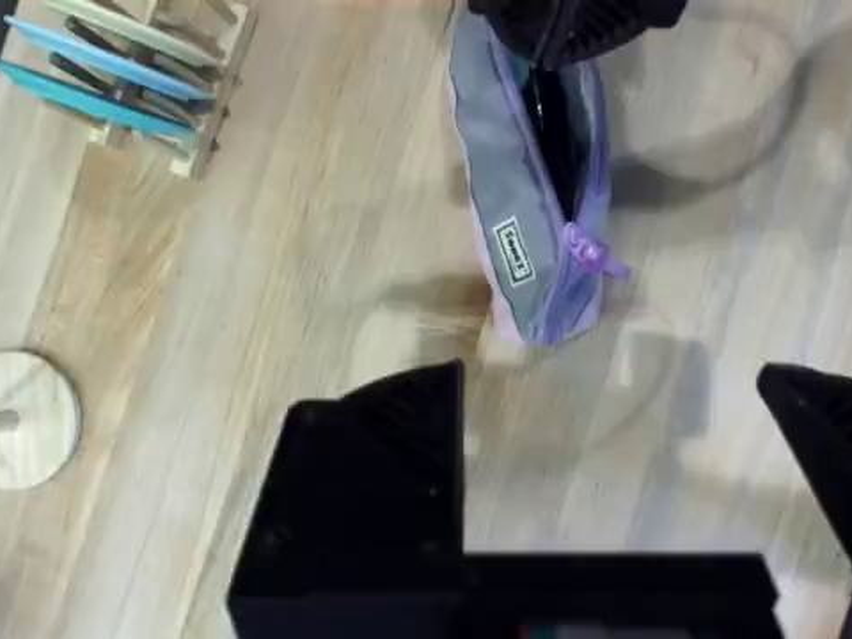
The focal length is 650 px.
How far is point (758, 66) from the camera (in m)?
0.438
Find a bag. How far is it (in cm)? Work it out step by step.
Position in the image: (524, 196)
Endpoints: (468, 181), (607, 164)
Span in pixels = √((607 − 468)² + (181 − 164)²) = 140 px
Physical span ≈ 8.6 cm
Depth = focal length × physical span ÷ span in pixels = 650 × 8.6 ÷ 140 = 39.9 cm
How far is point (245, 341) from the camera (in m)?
0.466
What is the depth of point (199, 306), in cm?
46.9
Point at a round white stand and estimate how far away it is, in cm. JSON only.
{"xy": [2, 418], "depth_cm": 45.7}
